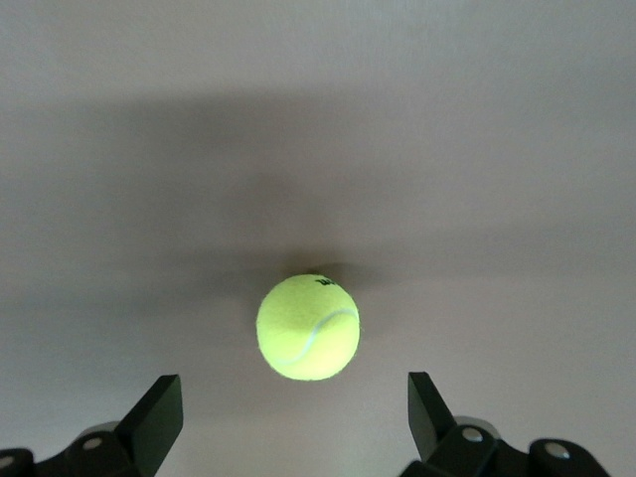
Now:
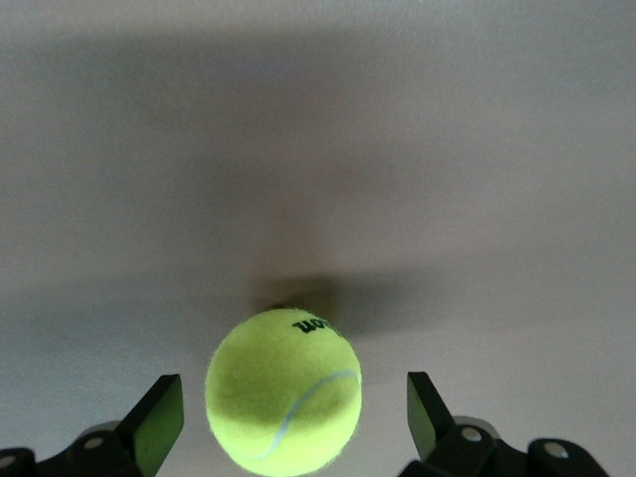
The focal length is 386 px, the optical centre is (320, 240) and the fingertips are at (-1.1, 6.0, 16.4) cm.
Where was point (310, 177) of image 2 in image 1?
[324, 186]
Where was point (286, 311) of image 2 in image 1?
[309, 275]
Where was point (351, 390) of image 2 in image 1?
[352, 321]
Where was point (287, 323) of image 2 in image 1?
[312, 279]
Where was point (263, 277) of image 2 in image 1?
[288, 253]
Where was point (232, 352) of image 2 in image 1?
[275, 295]
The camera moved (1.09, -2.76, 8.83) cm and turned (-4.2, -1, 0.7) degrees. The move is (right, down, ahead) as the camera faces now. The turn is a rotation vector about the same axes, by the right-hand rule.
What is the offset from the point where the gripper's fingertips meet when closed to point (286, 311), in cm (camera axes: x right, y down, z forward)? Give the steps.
In image 1: (309, 275)
Lens distortion: small
With the camera's turn undone = (309, 275) rotated by (4.2, 1, -0.7) degrees = (316, 247)
Disparity in y = 247 - 311 = -64 px
Pixels from centre = 247 - 240 = 7 px
Depth = (focal length * move down - pixels from centre * move ahead) / disparity = (386 * (-2.76) - 7 * 8.83) / (-64) = (-1065.36 - 61.81) / (-64) = -1127.17 / (-64) = 17.6 cm
Right of the camera = (x - centre x) * depth / focal length = (286 - 320) * 17.6 / 386 = -1.6 cm
Down from the camera = (y - centre y) * depth / focal length = (311 - 240) * 17.6 / 386 = 3.2 cm
Offset = (right, down, depth) - fingertips = (-1.6, 3.2, 17.6) - (-1.1, 6.0, 16.4) = (-0.5, -2.8, 1.2) cm
If I closed now, would that point be between the fingertips? no
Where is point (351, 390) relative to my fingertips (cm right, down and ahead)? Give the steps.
In image 1: (352, 321)
Lens distortion: small
With the camera's turn undone = (352, 321) rotated by (4.2, 1, -0.7) degrees = (359, 292)
Disparity in y = 292 - 390 = -98 px
Pixels from centre = 292 - 240 = 52 px
Depth = (focal length * move down - pixels from centre * move ahead) / disparity = (386 * (-2.76) - 52 * 8.83) / (-98) = (-1065.36 - 459.16) / (-98) = -1524.52 / (-98) = 15.6 cm
Right of the camera = (x - centre x) * depth / focal length = (351 - 320) * 15.6 / 386 = 1.3 cm
Down from the camera = (y - centre y) * depth / focal length = (390 - 240) * 15.6 / 386 = 6.1 cm
Offset = (right, down, depth) - fingertips = (1.3, 6.1, 15.6) - (-1.1, 6.0, 16.4) = (2.4, 0.1, -0.8) cm
If I closed now, would that point be between the fingertips? maybe
